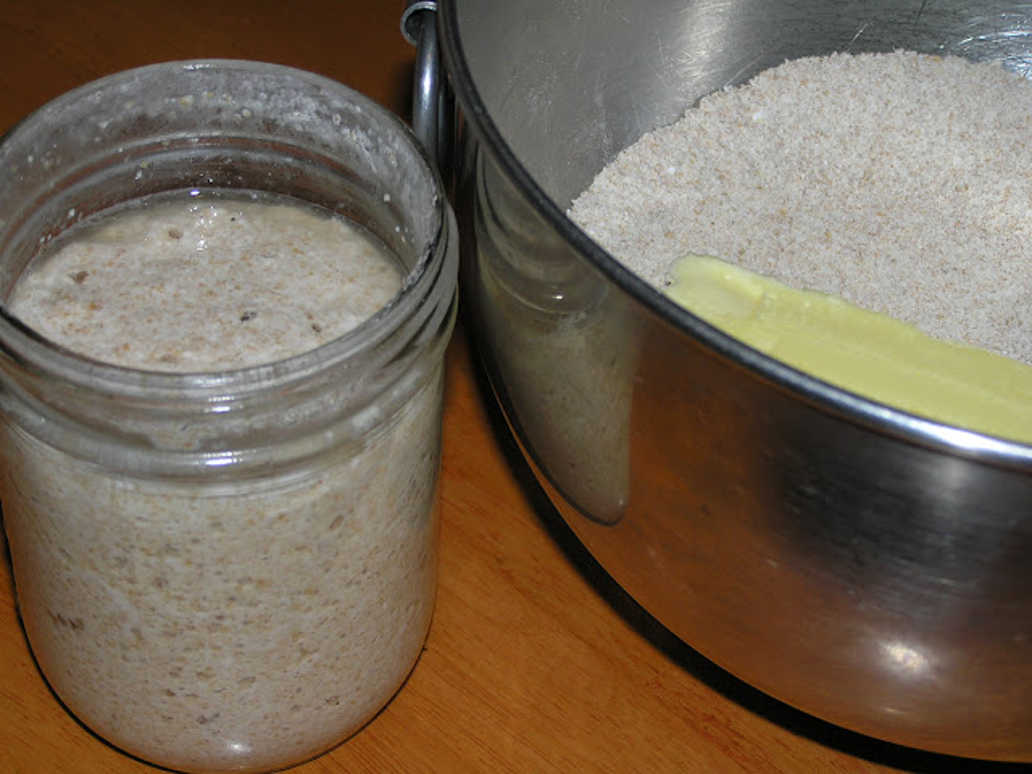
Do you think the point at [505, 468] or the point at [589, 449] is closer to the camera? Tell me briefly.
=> The point at [589, 449], I think.
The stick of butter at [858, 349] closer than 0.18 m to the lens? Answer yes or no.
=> No.
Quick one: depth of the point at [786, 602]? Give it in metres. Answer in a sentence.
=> The camera is 0.383 m from the point at [786, 602].
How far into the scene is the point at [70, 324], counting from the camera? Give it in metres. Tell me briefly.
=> Roughly 0.384 m from the viewpoint.
